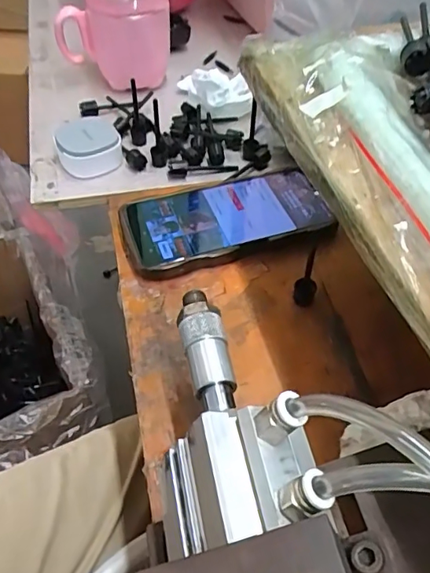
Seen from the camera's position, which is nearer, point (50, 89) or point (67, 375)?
point (50, 89)

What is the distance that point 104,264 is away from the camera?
1.288 m

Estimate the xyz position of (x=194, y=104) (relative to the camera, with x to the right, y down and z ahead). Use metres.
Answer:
(-0.020, -0.182, 0.514)

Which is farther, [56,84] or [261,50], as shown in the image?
[56,84]

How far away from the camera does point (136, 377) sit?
327mm

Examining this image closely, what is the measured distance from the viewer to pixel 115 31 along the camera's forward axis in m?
0.508

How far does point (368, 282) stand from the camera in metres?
0.373

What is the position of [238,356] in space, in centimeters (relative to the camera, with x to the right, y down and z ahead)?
(1.6, 4.7, 34.5)

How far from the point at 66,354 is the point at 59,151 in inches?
11.27

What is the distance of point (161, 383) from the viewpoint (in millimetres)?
327

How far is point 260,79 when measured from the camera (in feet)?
1.029

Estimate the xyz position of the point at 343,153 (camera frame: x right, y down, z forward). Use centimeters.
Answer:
(6.4, -6.7, 25.6)

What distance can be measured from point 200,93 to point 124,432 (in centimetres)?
33.3

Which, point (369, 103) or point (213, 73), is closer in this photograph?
point (369, 103)

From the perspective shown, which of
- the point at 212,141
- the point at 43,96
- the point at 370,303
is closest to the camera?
the point at 370,303

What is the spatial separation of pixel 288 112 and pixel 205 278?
13.8 cm

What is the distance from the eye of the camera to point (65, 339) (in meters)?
0.658

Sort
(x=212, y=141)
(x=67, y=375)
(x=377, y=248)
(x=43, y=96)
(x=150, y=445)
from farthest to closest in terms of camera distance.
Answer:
(x=67, y=375), (x=43, y=96), (x=212, y=141), (x=150, y=445), (x=377, y=248)

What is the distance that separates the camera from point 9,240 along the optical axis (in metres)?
0.771

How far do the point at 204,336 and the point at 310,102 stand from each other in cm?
14.1

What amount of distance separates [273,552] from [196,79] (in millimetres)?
443

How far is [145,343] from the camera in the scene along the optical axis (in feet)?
1.132

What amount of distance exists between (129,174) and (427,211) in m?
0.309
